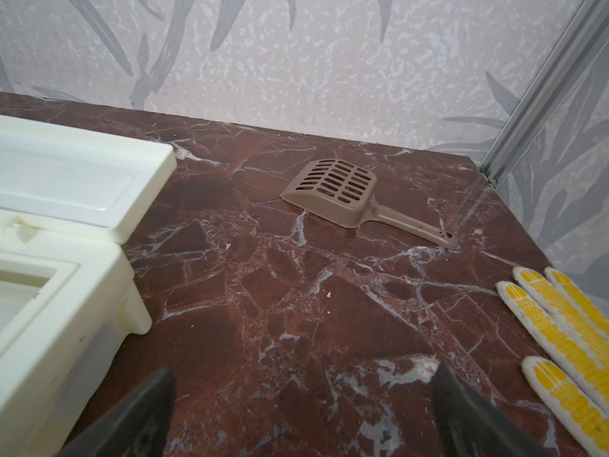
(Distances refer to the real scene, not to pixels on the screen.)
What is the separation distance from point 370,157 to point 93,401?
0.382 m

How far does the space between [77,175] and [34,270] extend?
68 millimetres

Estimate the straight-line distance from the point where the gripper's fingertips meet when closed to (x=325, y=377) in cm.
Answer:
9.3

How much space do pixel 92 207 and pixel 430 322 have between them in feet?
0.827

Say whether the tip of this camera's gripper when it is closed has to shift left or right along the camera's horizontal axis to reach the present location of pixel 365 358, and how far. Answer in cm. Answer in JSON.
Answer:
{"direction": "right", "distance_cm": 4.5}

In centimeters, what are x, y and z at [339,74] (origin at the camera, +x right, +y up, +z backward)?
(5.3, 21.4, -38.7)

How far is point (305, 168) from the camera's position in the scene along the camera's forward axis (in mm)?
334

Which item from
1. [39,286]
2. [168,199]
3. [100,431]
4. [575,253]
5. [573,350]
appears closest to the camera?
[100,431]

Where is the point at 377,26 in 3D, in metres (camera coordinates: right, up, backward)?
(0.099, 0.254, -0.349)

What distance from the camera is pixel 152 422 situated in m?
0.081

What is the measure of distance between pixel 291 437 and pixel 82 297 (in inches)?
5.16

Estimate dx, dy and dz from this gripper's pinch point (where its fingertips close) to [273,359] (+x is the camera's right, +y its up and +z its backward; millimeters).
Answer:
(-21, -34, -84)

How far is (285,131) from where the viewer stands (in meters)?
0.421

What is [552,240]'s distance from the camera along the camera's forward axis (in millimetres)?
351

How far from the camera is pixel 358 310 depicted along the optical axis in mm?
213

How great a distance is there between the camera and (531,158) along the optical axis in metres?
0.394

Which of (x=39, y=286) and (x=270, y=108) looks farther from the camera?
(x=270, y=108)

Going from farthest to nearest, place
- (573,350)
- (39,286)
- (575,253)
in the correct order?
(575,253) > (573,350) > (39,286)

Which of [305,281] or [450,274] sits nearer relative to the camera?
[305,281]

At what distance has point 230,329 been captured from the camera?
189mm

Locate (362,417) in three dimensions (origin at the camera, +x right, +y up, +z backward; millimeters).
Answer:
(37, -112, -162)

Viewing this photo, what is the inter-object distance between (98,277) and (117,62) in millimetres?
407

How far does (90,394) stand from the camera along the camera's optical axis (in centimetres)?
14.9

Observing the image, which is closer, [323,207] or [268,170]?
[323,207]

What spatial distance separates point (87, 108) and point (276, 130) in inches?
11.28

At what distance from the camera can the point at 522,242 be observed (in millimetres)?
300

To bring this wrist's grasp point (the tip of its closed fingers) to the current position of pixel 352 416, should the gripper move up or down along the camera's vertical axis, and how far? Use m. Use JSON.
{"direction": "down", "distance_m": 0.059}
